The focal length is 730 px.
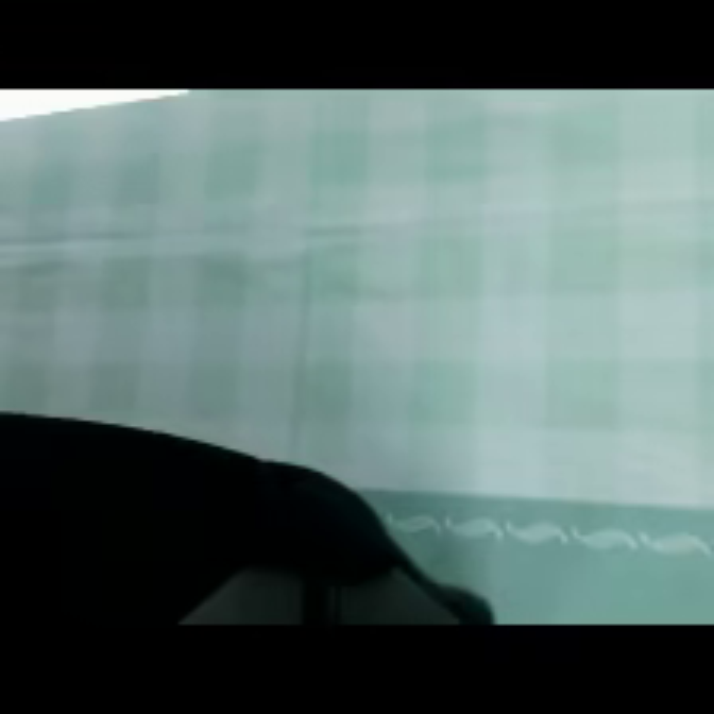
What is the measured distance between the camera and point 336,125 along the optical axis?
51.9 centimetres

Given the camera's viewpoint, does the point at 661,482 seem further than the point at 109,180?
No

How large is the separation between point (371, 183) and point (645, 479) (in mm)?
260

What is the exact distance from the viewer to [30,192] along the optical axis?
59.7cm

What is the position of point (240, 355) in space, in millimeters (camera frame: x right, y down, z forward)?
(-49, -29, 512)

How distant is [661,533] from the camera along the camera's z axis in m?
0.41

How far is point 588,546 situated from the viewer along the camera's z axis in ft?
1.37

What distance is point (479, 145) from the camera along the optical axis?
0.48 m

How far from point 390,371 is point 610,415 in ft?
0.44

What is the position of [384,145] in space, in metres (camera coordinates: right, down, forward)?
(0.051, -0.174, 0.505)

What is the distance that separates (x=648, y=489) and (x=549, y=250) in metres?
0.16

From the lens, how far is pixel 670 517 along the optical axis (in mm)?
409

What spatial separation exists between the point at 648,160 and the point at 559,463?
194mm

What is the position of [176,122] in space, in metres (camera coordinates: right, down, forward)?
(-0.102, -0.210, 0.560)

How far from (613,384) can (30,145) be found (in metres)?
0.49

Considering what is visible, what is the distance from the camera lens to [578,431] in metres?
0.43

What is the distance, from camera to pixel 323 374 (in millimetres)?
490

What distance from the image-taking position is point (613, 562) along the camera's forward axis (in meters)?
0.41

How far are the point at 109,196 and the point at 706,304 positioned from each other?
0.42m
